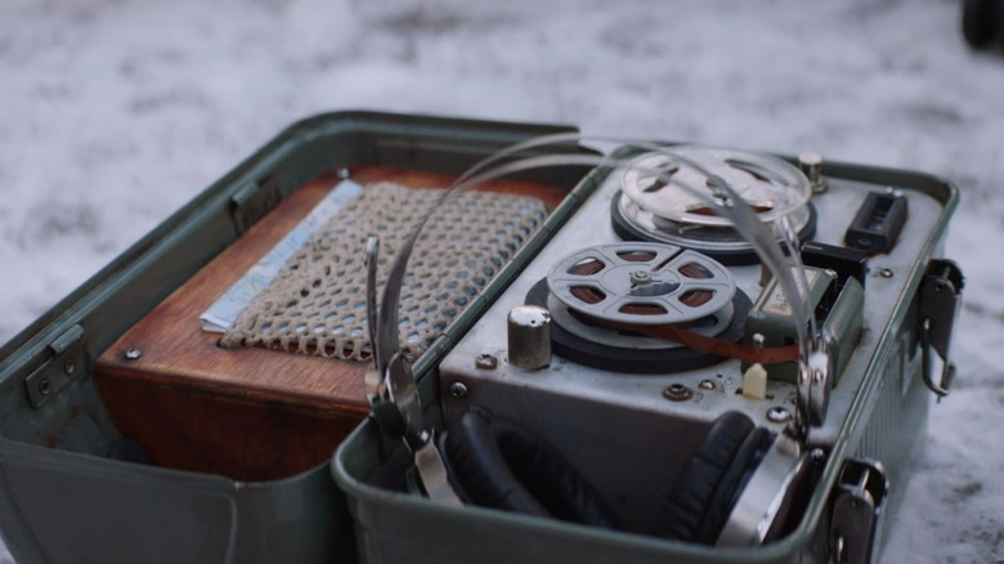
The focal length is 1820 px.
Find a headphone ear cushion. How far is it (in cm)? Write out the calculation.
Position in the image: (518, 471)
Edges: (446, 434), (612, 520)
Apparent span = √((612 - 446)² + (520 - 434)²) = 187 px
Real span ≈ 6.9 cm
Distance from the camera = focal length × real span / apparent span = 1820 × 6.9 / 187 = 67.2 cm
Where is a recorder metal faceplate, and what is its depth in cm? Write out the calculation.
Position in the image: (709, 385)
Edges: (443, 397), (918, 277)
Apparent span = √((918 - 443)² + (397 - 277)²) = 490 px
Real span ≈ 19.0 cm
Distance from the camera = focal length × real span / apparent span = 1820 × 19.0 / 490 = 70.6 cm
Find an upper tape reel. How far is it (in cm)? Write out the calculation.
Position in the image: (694, 215)
Edges: (614, 200), (810, 195)
Apparent span = √((810 - 614)² + (200 - 195)²) = 196 px
Real span ≈ 8.7 cm
Distance from the camera = focal length × real span / apparent span = 1820 × 8.7 / 196 = 80.8 cm
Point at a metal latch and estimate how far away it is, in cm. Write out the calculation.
Position in the image: (938, 319)
Edges: (938, 398), (942, 259)
Apparent span = √((942 - 938)² + (398 - 259)²) = 139 px
Real span ≈ 6.0 cm
Distance from the camera = focal length × real span / apparent span = 1820 × 6.0 / 139 = 78.6 cm
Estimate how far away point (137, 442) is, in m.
0.788
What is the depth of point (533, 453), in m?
0.672
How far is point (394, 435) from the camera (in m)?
0.672
